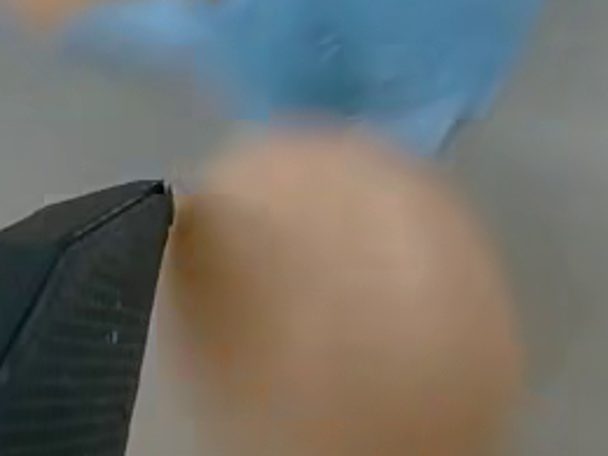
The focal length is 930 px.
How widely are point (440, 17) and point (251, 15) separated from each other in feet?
0.101

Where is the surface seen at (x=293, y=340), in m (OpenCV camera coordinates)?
(-0.001, 0.011, 0.097)

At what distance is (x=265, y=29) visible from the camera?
0.147m

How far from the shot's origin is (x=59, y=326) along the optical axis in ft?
0.242

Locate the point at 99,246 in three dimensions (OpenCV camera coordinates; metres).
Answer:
(-0.017, 0.001, 0.083)

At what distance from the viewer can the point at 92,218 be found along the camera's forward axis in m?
0.085

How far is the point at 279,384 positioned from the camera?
9.9 centimetres

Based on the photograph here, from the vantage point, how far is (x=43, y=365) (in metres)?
0.071

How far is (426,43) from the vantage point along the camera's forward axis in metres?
0.149

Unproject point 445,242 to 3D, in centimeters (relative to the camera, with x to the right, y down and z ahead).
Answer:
(1.5, 0.1, 9.8)

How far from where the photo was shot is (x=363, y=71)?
15.0cm

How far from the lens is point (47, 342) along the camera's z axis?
72 millimetres

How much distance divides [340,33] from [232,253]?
0.208 feet

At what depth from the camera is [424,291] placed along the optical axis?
96 mm

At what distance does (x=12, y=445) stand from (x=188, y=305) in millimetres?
38

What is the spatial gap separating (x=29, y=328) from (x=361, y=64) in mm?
93
